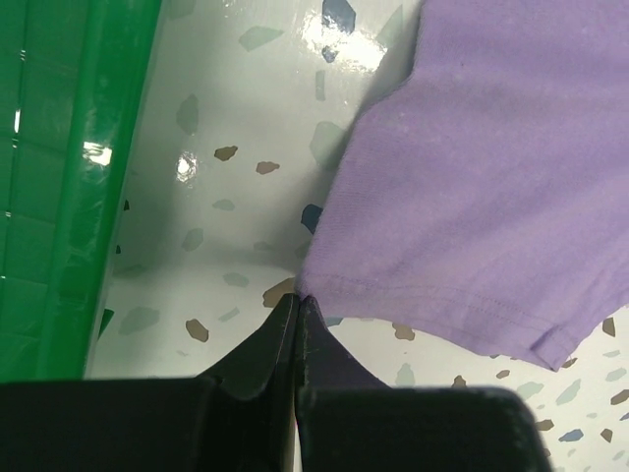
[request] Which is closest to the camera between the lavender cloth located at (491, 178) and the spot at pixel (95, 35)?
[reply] spot at pixel (95, 35)
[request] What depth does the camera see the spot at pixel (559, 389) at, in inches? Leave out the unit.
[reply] 9.4
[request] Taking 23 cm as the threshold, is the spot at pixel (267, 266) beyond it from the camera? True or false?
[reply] false
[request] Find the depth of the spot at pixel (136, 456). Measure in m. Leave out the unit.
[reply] 0.030
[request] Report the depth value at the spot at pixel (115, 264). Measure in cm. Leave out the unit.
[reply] 15.6
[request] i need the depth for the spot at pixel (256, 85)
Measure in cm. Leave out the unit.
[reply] 13.7
